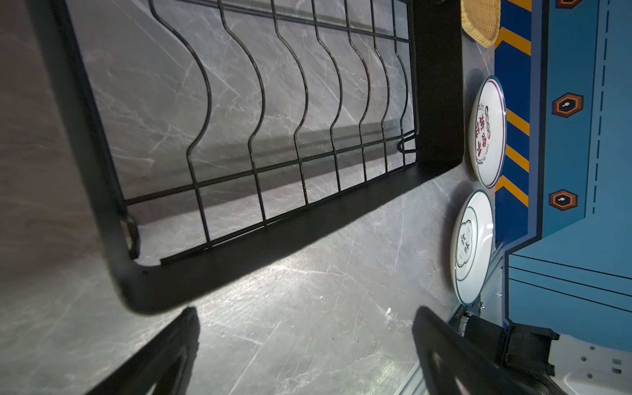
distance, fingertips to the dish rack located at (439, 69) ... 10.0 inches
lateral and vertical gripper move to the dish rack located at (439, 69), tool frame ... right by 5.3 inches and up by 3.7 inches
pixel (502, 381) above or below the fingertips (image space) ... below
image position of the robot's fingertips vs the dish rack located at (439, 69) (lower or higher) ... lower
